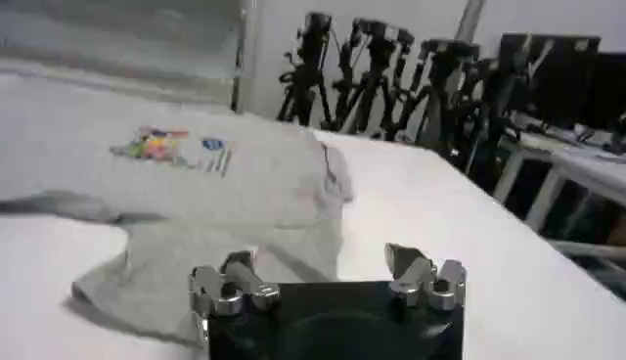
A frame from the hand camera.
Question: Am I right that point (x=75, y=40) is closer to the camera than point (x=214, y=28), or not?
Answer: Yes.

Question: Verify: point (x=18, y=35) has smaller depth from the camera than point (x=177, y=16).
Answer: Yes.

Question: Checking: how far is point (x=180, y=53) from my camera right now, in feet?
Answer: 4.0 ft.

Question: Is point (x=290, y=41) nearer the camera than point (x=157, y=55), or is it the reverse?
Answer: Point (x=157, y=55).

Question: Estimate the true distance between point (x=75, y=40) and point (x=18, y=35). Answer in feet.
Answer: 0.5 ft.

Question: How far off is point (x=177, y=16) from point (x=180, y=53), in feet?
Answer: 0.6 ft.

